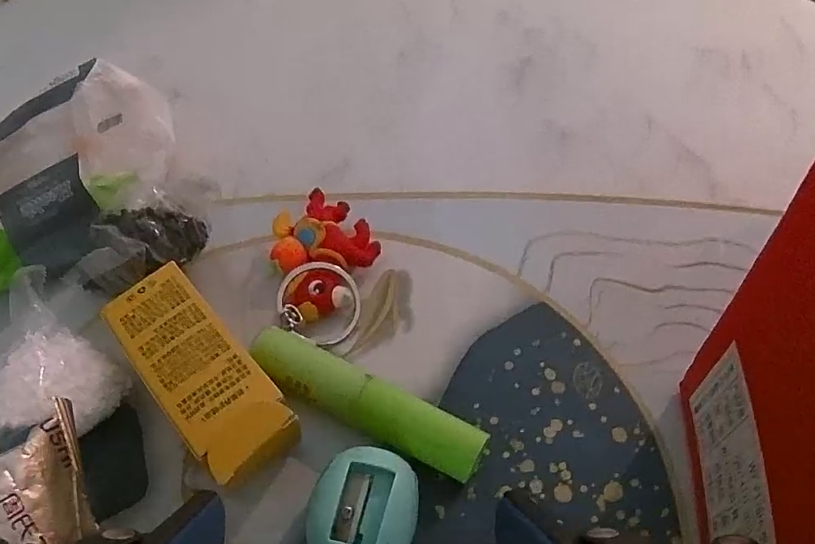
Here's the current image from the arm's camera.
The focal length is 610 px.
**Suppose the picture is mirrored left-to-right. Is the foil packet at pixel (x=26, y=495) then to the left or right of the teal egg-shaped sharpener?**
right

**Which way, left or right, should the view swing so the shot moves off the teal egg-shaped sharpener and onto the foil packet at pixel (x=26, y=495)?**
left

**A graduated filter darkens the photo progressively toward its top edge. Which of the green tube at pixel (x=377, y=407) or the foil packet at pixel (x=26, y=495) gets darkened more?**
the green tube

